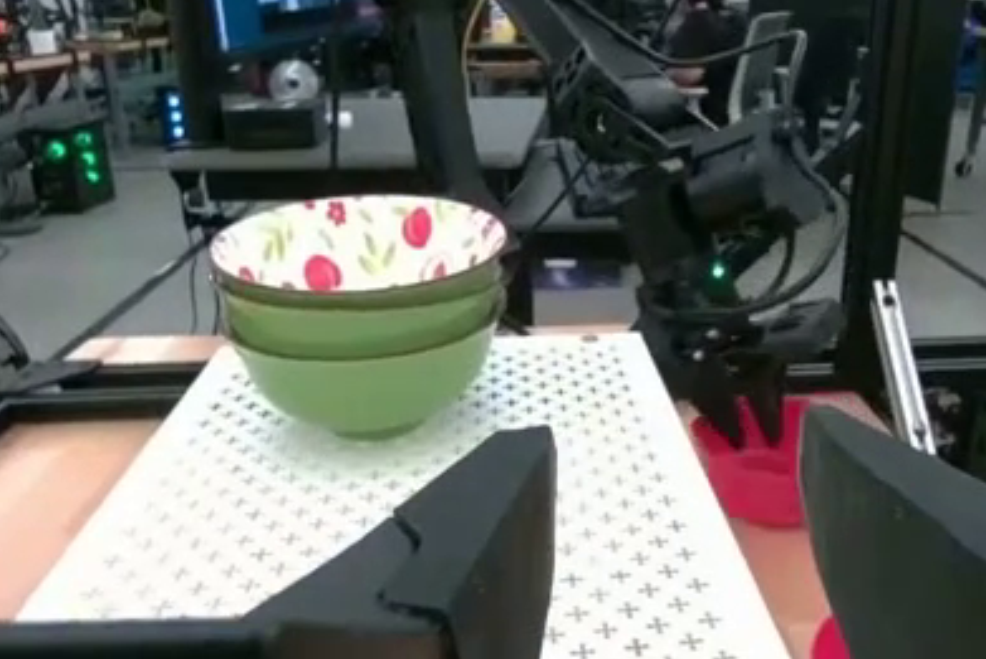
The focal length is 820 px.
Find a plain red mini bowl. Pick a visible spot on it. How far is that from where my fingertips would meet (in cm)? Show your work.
Where the fingertips would meet: pixel (669, 437), depth ≈ 11.0 cm
Plain red mini bowl: pixel (752, 473), depth ≈ 56.5 cm
Forward = object depth - fingertip depth = 56.5 - 11.0 = 45.5 cm
Right of the fingertips ≈ 10.0 cm
Down from the fingertips ≈ 10.5 cm
Distance = √(forward² + right² + down²) = √(45.5² + 10.0² + 10.5²) = 47.8 cm
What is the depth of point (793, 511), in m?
0.551
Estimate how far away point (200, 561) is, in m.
0.274
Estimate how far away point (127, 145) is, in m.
5.447
